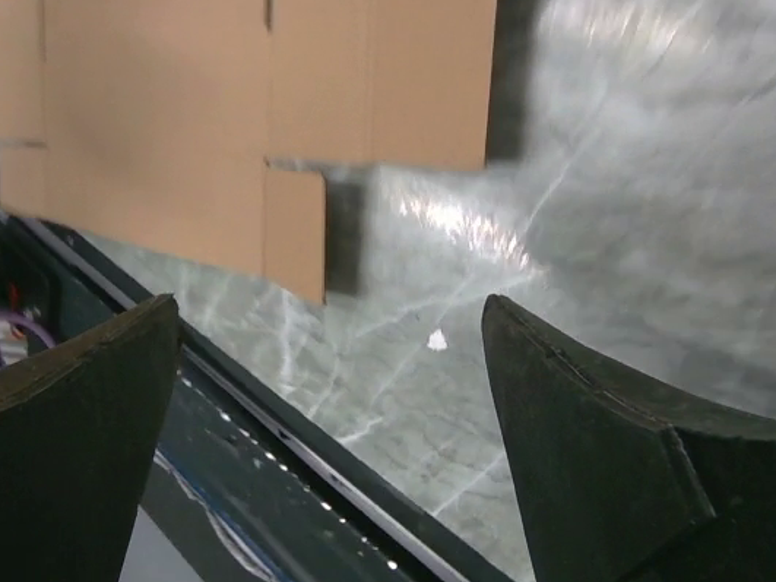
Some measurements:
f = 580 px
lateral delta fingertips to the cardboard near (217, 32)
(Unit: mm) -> 65 mm left.
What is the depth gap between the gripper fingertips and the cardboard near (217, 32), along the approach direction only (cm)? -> 18.9 cm.
